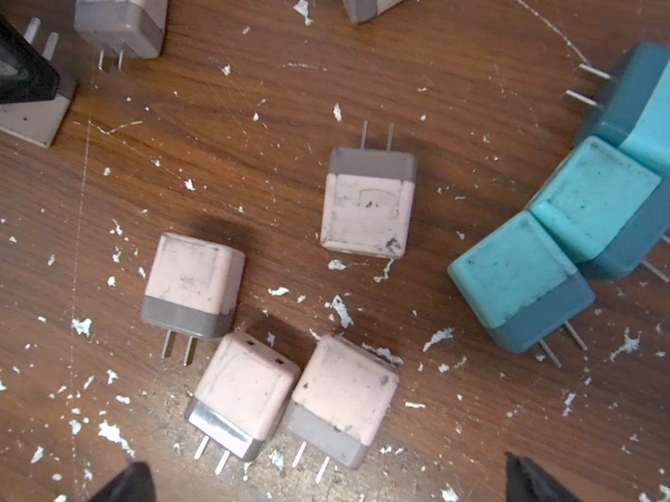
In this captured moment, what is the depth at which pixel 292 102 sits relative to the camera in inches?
8.38

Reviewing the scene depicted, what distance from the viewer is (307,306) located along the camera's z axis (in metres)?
0.198

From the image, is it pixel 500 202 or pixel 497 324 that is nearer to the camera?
pixel 497 324

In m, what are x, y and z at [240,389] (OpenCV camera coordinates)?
(-0.045, 0.061, 0.170)

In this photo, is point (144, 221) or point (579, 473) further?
point (144, 221)

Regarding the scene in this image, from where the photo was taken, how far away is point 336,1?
21.7 cm

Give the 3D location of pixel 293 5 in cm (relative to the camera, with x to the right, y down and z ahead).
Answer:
(-2.5, -13.1, 21.9)

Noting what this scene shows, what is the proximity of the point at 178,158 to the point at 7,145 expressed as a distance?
4.85 inches

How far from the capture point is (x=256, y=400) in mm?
168

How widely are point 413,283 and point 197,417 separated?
0.124 metres

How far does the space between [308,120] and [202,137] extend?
2.50 inches

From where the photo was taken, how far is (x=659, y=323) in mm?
180

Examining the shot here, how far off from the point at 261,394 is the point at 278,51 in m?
0.176

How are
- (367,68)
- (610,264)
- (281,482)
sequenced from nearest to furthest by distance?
(610,264), (281,482), (367,68)

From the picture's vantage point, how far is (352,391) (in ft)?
0.538

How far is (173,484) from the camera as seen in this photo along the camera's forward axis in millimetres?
195

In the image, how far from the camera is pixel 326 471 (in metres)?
0.187

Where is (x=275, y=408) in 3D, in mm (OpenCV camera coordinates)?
(-28, 69, 169)

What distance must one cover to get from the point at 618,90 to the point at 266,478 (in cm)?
23.7

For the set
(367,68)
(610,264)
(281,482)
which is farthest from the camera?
(367,68)

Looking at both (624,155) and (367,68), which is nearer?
(624,155)

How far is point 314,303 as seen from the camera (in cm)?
19.8

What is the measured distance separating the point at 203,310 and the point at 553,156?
18.7cm
